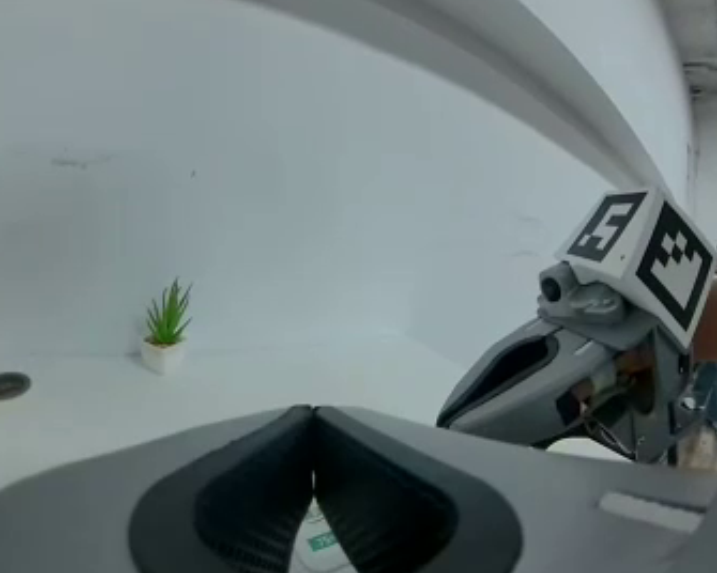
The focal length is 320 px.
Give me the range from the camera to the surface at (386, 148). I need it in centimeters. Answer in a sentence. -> Along the camera's viewing axis, the surface at (386, 148) is 59.1cm out.
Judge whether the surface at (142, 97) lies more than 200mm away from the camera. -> yes
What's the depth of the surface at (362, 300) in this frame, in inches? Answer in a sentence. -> The surface at (362, 300) sits 25.6in from the camera.
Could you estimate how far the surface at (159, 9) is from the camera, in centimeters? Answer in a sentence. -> The surface at (159, 9) appears at a camera distance of 31.3cm.
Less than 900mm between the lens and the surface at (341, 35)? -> yes
